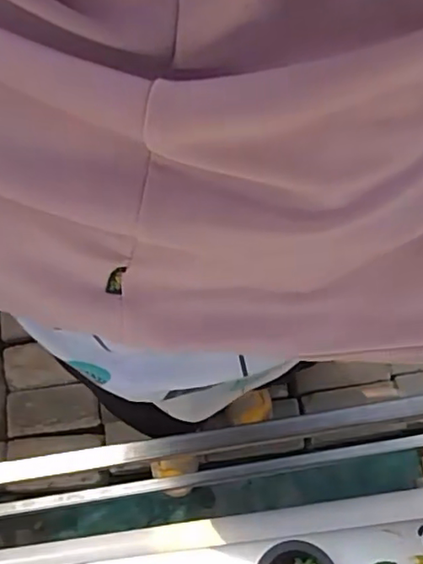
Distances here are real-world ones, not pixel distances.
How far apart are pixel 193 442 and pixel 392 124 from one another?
545mm

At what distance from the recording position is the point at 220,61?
19.2 cm

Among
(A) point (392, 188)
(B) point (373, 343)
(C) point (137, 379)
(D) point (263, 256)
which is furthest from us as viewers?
(C) point (137, 379)

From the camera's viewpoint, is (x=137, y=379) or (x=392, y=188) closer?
(x=392, y=188)

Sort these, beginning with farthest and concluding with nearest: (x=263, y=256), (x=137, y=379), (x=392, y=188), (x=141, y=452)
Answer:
(x=141, y=452), (x=137, y=379), (x=263, y=256), (x=392, y=188)

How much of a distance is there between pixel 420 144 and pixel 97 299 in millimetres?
160

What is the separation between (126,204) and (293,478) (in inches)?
46.49

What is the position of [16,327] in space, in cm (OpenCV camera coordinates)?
(-47.2, 11.4, 144.9)

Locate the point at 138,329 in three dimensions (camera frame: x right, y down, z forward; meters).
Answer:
(-0.038, 0.025, 0.310)

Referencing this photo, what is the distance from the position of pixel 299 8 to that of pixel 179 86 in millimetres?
41

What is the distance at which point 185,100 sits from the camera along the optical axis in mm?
196

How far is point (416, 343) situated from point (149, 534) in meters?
0.780

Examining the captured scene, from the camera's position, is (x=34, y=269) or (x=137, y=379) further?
(x=137, y=379)

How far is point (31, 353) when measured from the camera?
1401 millimetres

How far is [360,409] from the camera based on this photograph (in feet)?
2.199

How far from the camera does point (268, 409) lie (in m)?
1.296

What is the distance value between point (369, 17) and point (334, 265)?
118 mm

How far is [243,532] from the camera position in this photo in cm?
92.8

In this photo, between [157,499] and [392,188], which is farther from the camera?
[157,499]

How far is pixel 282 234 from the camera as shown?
0.247 m

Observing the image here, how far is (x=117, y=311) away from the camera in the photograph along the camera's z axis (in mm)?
301

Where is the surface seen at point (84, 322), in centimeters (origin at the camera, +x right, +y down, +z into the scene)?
(-6.3, 2.1, 29.7)

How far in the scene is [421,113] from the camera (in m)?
0.210
